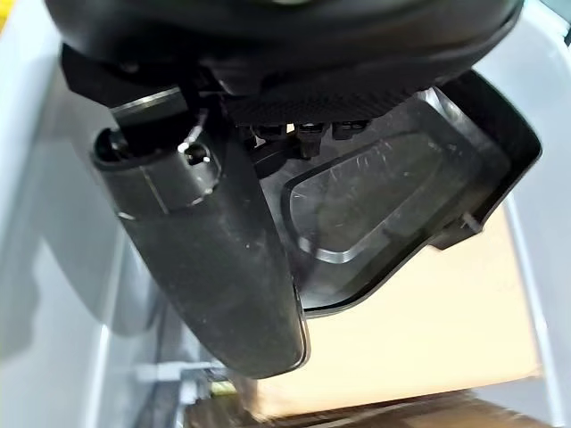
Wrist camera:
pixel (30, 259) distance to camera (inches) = 5.3
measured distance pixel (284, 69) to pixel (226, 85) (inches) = 0.5
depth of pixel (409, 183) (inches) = 6.7
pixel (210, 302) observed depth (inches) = 2.8
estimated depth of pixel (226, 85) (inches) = 2.2
